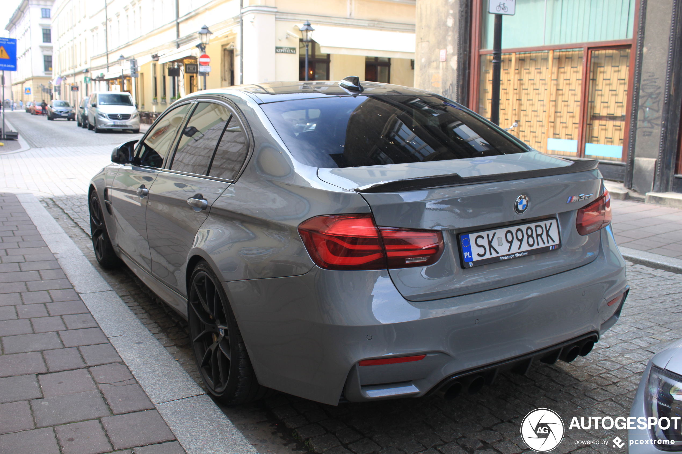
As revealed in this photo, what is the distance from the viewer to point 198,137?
361 centimetres

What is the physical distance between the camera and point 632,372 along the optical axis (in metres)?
3.36

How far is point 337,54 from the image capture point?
27.5 m

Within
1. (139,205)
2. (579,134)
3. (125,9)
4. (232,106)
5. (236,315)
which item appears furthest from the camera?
(125,9)

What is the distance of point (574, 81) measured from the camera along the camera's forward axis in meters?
10.6

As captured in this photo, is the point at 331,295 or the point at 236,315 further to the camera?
the point at 236,315

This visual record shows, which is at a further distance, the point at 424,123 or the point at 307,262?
the point at 424,123

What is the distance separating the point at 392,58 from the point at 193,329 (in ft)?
93.3

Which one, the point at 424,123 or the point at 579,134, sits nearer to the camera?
the point at 424,123

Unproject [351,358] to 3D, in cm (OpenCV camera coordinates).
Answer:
(4, 48, 227)

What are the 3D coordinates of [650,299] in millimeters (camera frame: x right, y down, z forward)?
(2331, 549, 4676)

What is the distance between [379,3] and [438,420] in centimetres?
2880

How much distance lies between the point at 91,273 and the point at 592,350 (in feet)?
13.2

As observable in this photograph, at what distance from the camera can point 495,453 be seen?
2568 mm

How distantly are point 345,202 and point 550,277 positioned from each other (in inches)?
38.5

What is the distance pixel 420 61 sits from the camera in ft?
45.5

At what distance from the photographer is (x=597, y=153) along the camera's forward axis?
33.7 ft

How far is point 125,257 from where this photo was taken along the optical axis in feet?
15.3

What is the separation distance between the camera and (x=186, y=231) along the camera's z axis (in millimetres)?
3260

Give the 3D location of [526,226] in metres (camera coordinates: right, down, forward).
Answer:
(0.77, 0.00, 2.59)

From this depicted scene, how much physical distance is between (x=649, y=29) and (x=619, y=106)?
4.18 ft

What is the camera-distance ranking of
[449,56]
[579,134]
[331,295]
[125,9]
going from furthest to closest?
[125,9]
[449,56]
[579,134]
[331,295]

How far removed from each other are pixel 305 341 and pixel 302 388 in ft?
0.74
